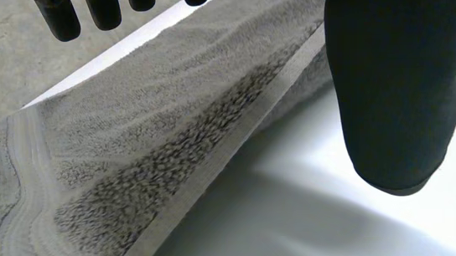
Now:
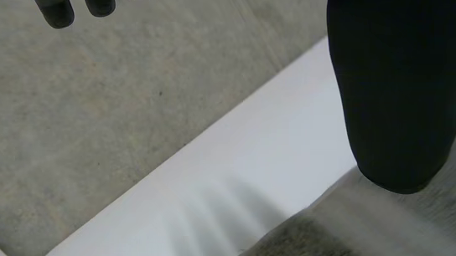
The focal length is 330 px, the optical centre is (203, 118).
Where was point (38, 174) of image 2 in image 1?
out of view
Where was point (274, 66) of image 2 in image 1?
[111, 38]
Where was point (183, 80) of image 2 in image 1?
[20, 45]
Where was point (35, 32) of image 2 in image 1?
out of view
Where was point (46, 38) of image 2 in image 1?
out of view
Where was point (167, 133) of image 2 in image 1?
[4, 94]
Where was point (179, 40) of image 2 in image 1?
[14, 7]
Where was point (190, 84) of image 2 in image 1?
[27, 49]
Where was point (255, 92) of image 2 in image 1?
[92, 60]
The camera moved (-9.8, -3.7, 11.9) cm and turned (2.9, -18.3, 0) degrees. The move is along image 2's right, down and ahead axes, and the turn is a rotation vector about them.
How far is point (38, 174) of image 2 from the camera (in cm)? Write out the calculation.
Same point in image 1: out of view, so can't triangulate
Estimated depth ≈ 53.3 cm
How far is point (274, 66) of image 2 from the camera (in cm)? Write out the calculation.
Same point in image 1: (111, 38)
Lens distortion: small
Corrected for the turn = (111, 38) rotated by (-2.9, 18.3, 0) degrees = (219, 58)
Parallax in x = 219 − 274 = -55 px
Pixels from centre = 219 − 203 = 16 px
Depth = (focal length × move right − pixels from centre × move ahead) ÷ parallax = (330 × (-9.8) − 16 × 11.9) ÷ (-55) = (-3234 − 190.4) ÷ (-55) = -3424.4 ÷ (-55) = 62.3 cm
